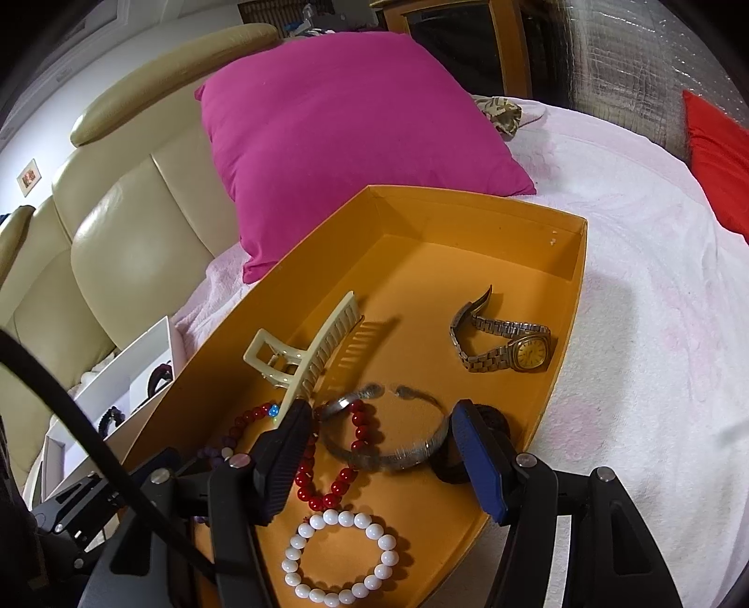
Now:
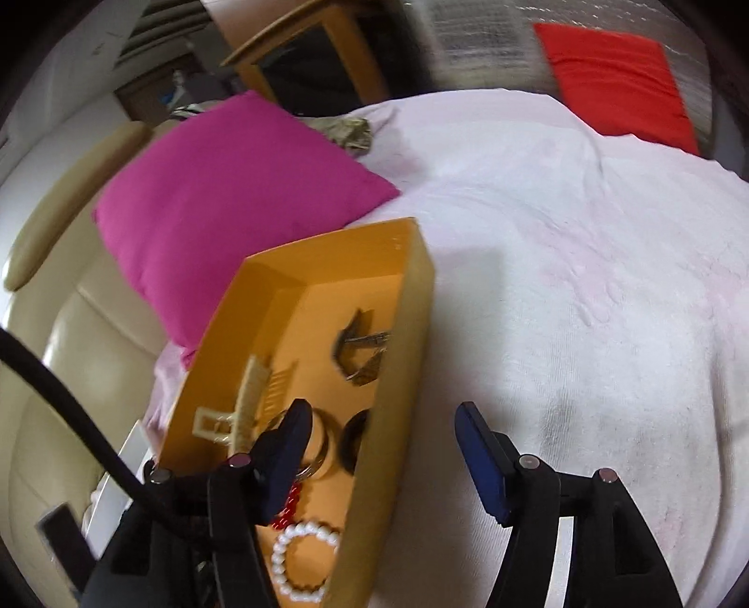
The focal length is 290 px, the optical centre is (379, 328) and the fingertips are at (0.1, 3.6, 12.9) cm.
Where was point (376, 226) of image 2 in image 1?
[538, 209]
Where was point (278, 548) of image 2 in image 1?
[304, 531]
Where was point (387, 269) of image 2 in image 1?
[527, 260]
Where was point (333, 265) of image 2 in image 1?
[469, 230]
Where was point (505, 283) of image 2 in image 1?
[636, 327]
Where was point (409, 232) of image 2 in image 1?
[575, 231]
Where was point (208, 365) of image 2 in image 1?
[282, 286]
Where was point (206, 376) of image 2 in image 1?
[274, 298]
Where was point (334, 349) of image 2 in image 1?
[455, 320]
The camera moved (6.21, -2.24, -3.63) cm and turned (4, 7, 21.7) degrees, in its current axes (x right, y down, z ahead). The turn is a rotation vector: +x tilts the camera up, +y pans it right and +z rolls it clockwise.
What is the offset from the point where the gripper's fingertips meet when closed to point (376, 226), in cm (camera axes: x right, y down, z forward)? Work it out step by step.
Match in image 1: (538, 209)
Lens distortion: too large to triangulate
Depth by eye ≈ 22.1 cm
Right of the camera ≈ -0.3 cm
Down from the camera ≈ -8.2 cm
Offset = (right, down, depth) - fingertips = (-0.3, -8.2, 22.1) - (0.1, 3.6, 12.9) = (-0.4, -11.8, 9.2) cm
Between the fingers? no
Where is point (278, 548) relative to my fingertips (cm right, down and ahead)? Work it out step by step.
Match in image 1: (304, 531)
Lens distortion: too large to triangulate
Depth by eye ≈ 15.3 cm
Right of the camera ≈ -7.3 cm
Down from the camera ≈ 15.7 cm
Offset = (right, down, depth) - fingertips = (-7.3, 15.7, 15.3) - (0.1, 3.6, 12.9) = (-7.4, 12.1, 2.4) cm
Between the fingers? no
